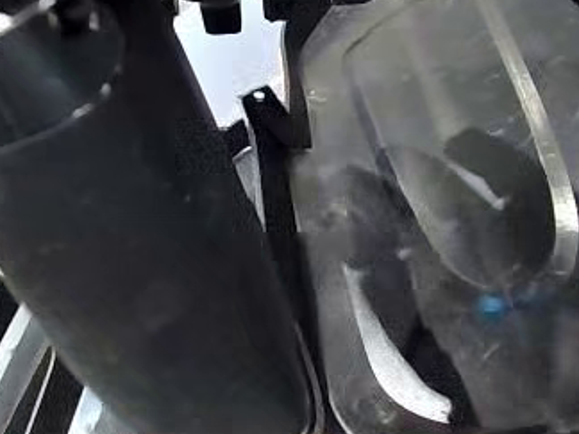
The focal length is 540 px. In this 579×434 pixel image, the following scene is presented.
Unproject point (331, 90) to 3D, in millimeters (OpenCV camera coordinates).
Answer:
(20, -63, 262)

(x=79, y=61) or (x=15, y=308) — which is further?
(x=15, y=308)

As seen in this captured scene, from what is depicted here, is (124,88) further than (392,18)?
No

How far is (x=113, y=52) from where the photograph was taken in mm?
61

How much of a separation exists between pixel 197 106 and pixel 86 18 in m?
0.02

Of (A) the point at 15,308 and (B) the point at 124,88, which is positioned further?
(A) the point at 15,308

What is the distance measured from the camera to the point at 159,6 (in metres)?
0.07

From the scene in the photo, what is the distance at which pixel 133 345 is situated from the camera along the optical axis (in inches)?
3.34

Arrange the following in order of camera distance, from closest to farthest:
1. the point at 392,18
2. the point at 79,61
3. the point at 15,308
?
the point at 79,61
the point at 392,18
the point at 15,308

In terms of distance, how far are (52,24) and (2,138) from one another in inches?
0.59

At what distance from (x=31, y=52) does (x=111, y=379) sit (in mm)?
56

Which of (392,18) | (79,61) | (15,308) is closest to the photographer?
(79,61)

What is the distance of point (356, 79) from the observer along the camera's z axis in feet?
0.84

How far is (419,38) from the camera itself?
0.802ft

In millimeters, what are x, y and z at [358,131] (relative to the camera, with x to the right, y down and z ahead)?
(30, -38, 239)

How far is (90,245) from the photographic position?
0.07 m

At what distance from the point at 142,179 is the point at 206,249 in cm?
1.7

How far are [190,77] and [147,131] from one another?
0.040 ft

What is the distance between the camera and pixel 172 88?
0.07 m

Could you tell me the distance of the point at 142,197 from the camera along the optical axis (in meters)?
0.07

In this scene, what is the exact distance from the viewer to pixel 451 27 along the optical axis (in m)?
0.24

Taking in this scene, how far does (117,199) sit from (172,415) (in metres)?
0.04

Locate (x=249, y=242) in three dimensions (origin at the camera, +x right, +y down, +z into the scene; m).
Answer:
(-0.007, 0.004, 0.090)
